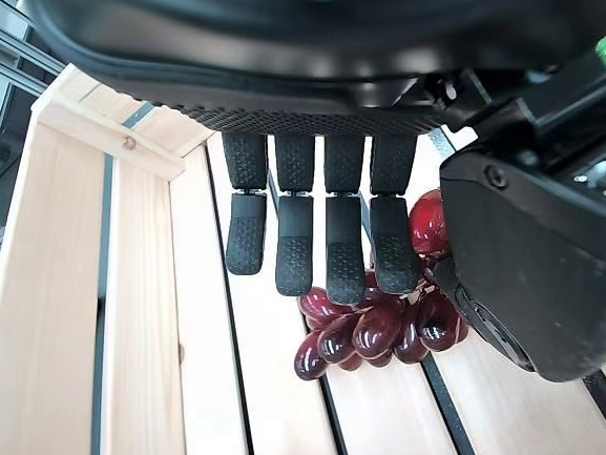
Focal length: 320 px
distance the point at (x=510, y=152) and the point at (x=541, y=430)
Use meters.
0.160 m.
distance camera the point at (x=483, y=443)
Use meters.
0.158 m.
Quick one: depth of the point at (x=541, y=430) (meters)?
0.146 m.
What is the true 3D distance from the point at (x=587, y=360) to the point at (x=558, y=442) (meters)?
0.132 m.
From where this photo was taken, how far away is the point at (x=510, y=152) (meters)?
0.056 m.
how far away is the point at (x=483, y=443) from the point at (x=42, y=290)
Use meters.
0.294 m.
